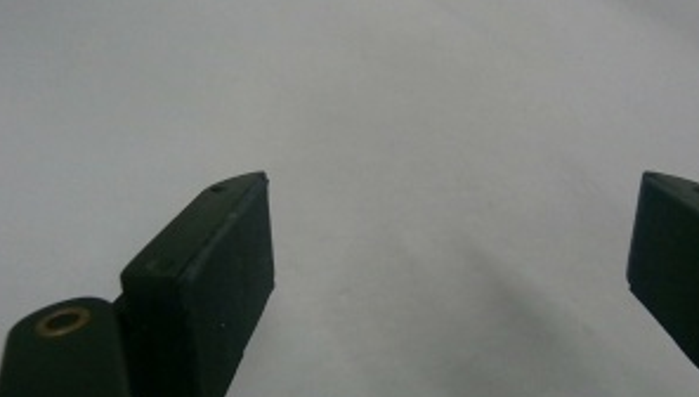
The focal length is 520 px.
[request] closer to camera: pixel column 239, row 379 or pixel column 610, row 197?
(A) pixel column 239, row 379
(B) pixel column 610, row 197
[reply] A
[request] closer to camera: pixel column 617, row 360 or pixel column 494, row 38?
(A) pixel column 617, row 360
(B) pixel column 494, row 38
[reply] A
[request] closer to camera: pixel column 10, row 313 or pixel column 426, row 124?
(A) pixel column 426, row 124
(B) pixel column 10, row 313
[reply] B
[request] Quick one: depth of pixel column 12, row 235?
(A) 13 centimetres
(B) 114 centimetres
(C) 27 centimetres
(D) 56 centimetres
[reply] A
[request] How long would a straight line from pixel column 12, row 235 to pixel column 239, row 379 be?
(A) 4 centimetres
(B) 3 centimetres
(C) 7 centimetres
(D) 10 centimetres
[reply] C
